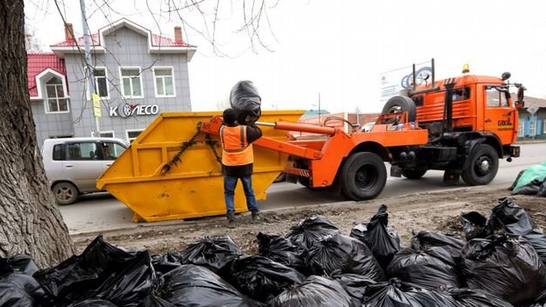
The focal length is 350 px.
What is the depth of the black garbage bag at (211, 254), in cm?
227.1
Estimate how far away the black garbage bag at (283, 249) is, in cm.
242.0
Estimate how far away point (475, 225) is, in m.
2.793
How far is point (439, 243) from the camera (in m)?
2.393
